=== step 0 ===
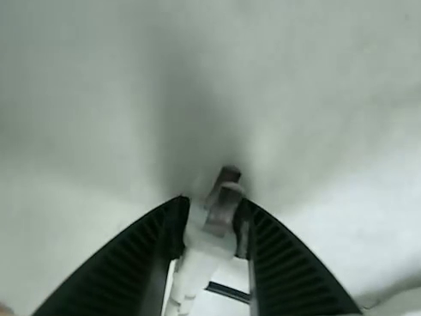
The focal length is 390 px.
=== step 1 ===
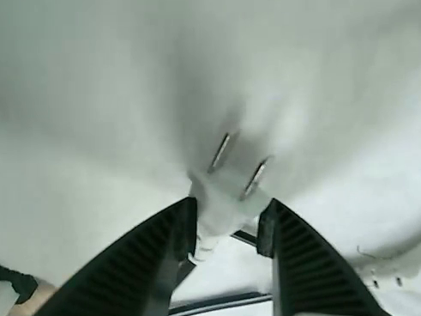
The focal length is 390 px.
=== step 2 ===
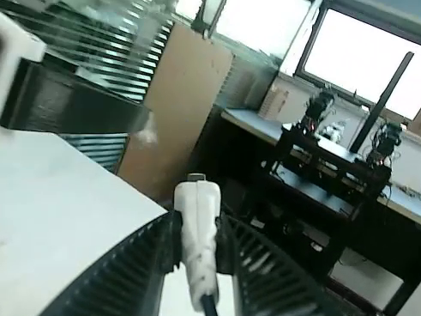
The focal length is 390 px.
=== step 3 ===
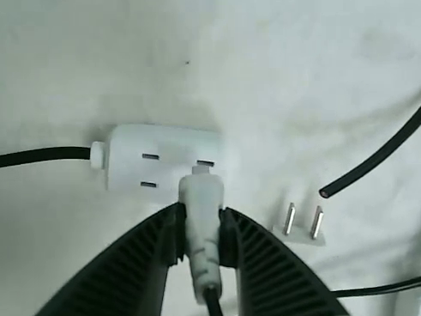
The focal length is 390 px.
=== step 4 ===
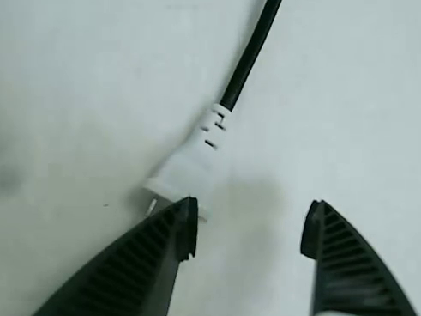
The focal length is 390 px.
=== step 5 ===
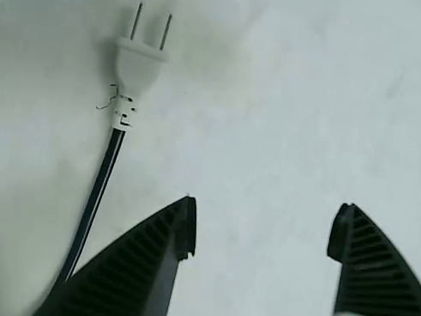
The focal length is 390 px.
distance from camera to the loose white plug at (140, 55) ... 172 millimeters
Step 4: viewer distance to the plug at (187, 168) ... 143 millimeters
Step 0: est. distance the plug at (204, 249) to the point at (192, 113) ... 39 millimeters
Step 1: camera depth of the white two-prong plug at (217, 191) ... 126 millimeters
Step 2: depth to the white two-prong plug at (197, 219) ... 124 millimeters
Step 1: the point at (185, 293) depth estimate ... 157 millimeters
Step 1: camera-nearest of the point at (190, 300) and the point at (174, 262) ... the point at (174, 262)
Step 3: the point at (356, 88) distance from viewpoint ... 160 millimeters
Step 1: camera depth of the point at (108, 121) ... 122 millimeters
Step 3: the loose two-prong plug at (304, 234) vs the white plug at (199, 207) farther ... the loose two-prong plug
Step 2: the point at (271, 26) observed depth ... 1764 millimeters
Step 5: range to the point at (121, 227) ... 186 millimeters
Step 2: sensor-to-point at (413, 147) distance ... 1891 millimeters
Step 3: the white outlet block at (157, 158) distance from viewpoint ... 172 millimeters
